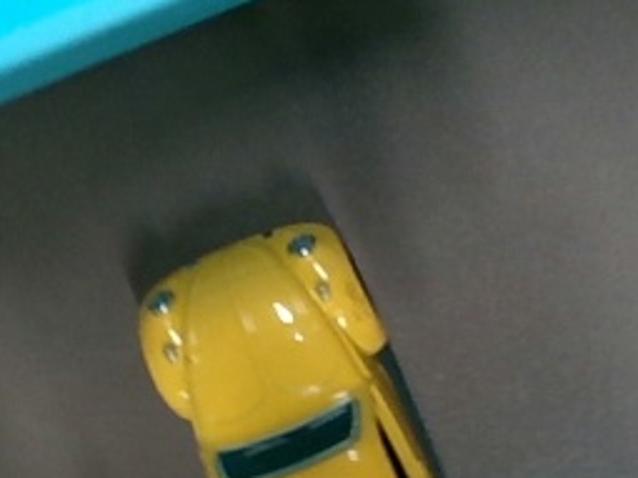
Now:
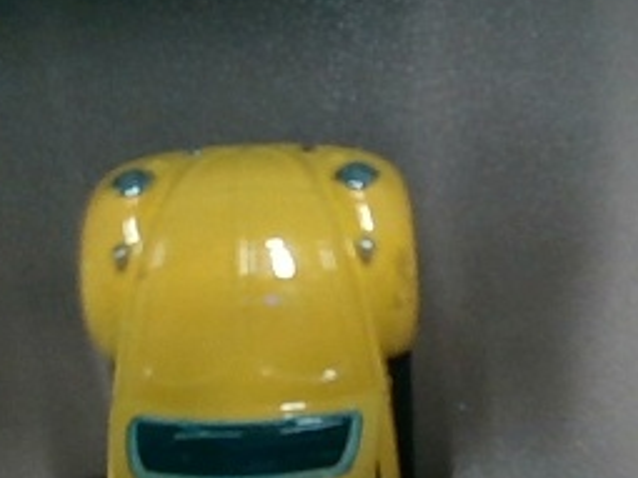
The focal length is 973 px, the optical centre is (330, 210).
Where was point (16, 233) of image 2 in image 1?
[95, 339]
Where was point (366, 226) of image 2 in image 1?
[320, 276]
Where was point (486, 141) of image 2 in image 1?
[396, 185]
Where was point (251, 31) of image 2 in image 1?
[213, 157]
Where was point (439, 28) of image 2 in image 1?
[339, 118]
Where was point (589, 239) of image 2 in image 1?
[488, 231]
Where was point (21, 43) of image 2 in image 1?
[62, 211]
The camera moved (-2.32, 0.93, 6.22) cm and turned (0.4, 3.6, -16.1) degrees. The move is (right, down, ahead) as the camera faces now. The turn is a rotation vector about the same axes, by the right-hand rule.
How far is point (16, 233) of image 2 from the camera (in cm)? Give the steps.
Match in image 1: (95, 339)
Lens distortion: small
Corrected for the turn = (95, 339) rotated by (-0.4, -3.6, 16.1) degrees = (2, 268)
Parallax in y = 268 - 233 = 35 px
Pixels from centre = 268 - 210 = 58 px
Depth = (focal length * move down - pixels from centre * move ahead) / parallax = (973 * 0.93 - 58 * 6.22) / 35 = (904.89 - 360.76) / 35 = 544.13 / 35 = 15.5 cm
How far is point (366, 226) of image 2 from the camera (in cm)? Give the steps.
Match in image 1: (320, 276)
Lens distortion: small
Corrected for the turn = (320, 276) rotated by (-0.4, -3.6, 16.1) degrees = (241, 269)
Parallax in x = 241 - 366 = -125 px
Pixels from centre = 241 - 330 = -89 px
Depth = (focal length * move right - pixels from centre * move ahead) / parallax = (973 * (-2.32) - (-89) * 6.22) / (-125) = (-2257.36 - (-553.58)) / (-125) = -1703.78 / (-125) = 13.6 cm
